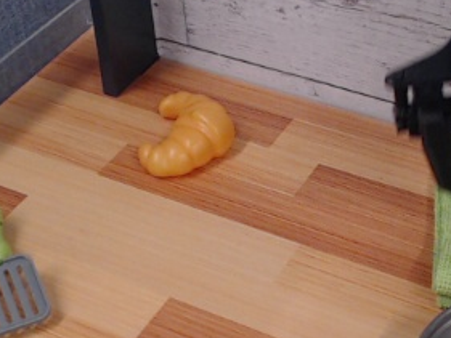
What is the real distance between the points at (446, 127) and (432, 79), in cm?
2.4
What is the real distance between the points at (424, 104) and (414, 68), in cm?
1.7
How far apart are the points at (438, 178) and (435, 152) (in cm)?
1.7
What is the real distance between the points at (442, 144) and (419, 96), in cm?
2.4
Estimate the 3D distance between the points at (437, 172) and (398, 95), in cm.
4.2
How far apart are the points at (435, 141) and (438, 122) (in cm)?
1.0
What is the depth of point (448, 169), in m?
0.458
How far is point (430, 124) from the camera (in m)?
0.440
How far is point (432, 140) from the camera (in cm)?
44.5
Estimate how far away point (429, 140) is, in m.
0.445
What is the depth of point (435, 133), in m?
0.443
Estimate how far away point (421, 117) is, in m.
0.439
